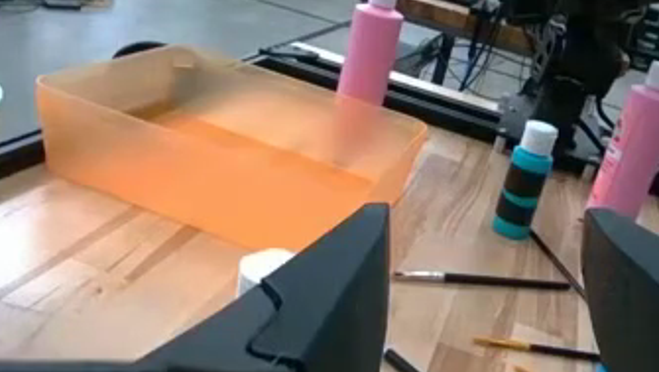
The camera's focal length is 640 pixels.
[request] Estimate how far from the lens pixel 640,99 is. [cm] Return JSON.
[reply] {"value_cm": 50.4}
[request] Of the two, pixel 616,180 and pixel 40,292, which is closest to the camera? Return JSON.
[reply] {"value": "pixel 40,292"}
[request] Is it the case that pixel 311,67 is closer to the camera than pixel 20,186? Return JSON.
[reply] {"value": false}
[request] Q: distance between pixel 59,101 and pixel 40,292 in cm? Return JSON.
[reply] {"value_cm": 14.1}
